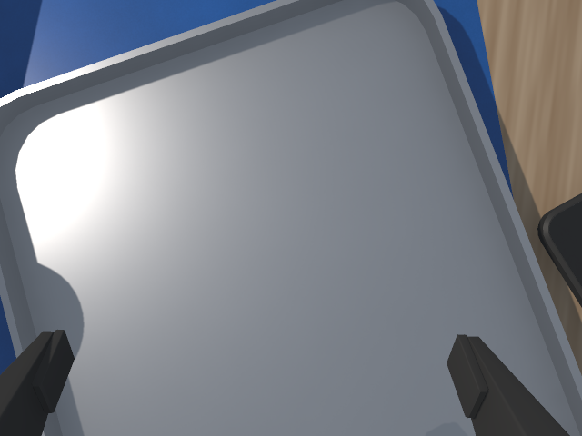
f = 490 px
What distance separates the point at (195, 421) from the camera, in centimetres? ~22.2 centimetres
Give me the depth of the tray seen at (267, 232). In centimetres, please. ~23.0 centimetres
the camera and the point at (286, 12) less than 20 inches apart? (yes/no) yes
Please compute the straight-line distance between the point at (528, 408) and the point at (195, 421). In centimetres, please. ~16.3 centimetres
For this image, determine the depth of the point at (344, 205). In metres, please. ~0.231 metres
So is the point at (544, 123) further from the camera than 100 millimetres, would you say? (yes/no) yes
